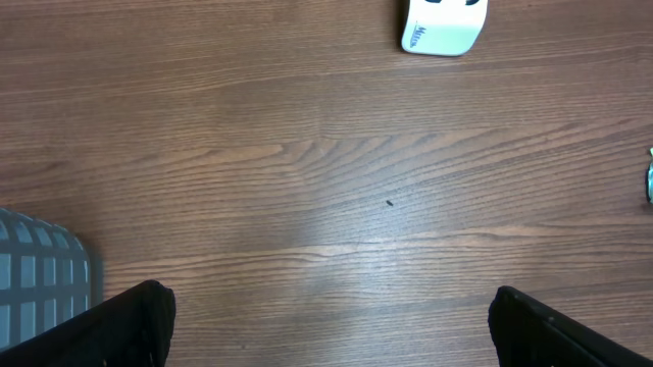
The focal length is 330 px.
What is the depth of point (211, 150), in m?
0.392
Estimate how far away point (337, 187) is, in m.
0.385
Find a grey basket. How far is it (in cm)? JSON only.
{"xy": [46, 296], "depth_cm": 24.9}
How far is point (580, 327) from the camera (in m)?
0.069
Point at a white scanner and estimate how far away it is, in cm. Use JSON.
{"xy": [445, 21], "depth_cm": 38.1}
